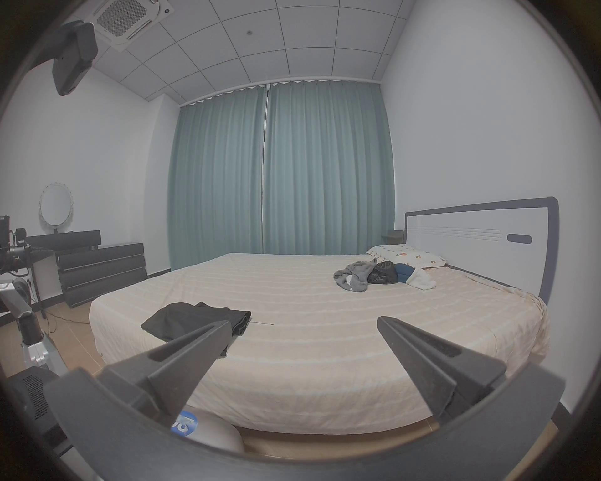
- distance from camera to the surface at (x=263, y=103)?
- Close to 1.872 m.
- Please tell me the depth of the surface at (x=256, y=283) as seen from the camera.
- About 0.826 m from the camera.
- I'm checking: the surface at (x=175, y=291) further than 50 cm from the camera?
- yes
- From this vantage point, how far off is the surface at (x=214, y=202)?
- It's 2.054 m away.
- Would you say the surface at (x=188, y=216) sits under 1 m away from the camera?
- no
